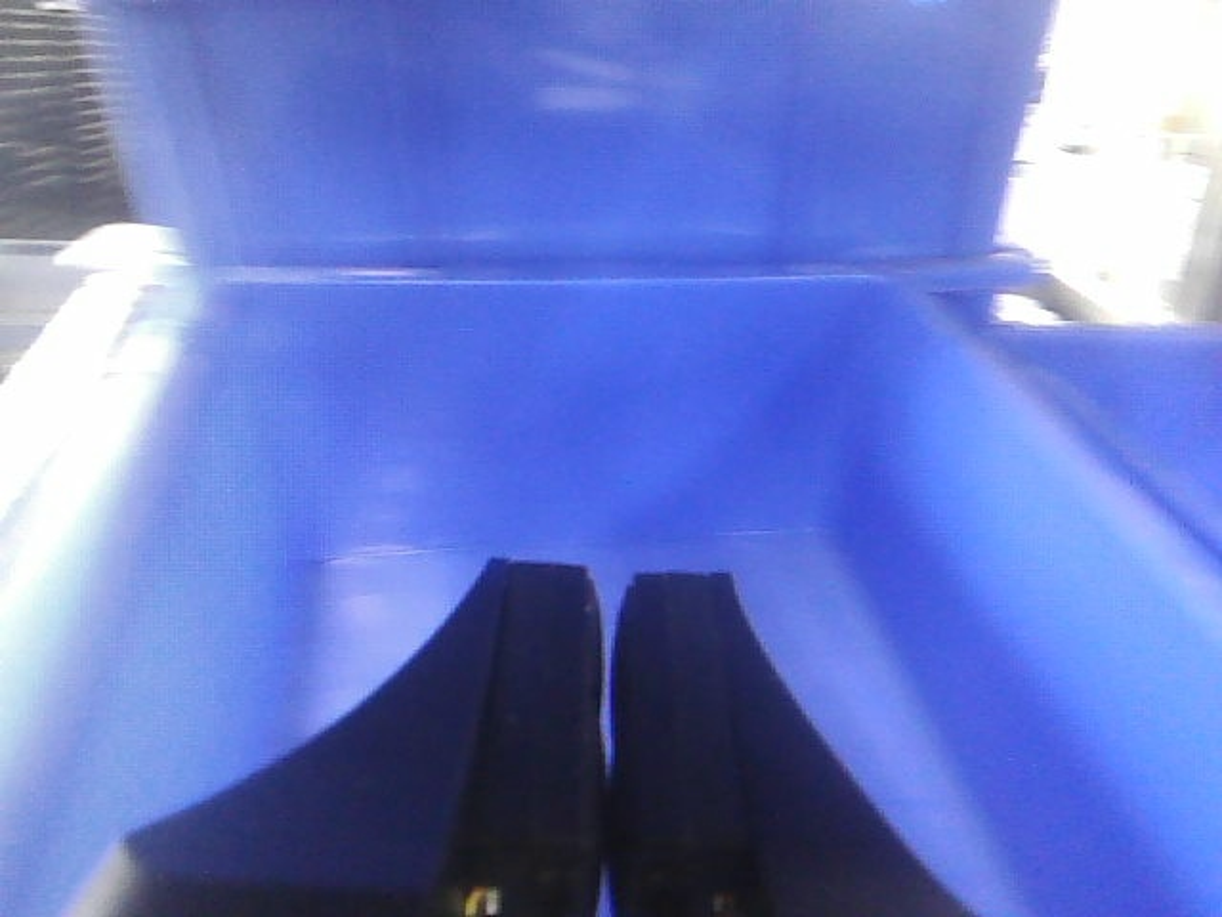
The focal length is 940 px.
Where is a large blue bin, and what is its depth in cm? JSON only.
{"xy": [545, 291], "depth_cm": 45.0}
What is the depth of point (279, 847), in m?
0.061
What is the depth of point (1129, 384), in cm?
56.6
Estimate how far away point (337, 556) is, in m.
0.512
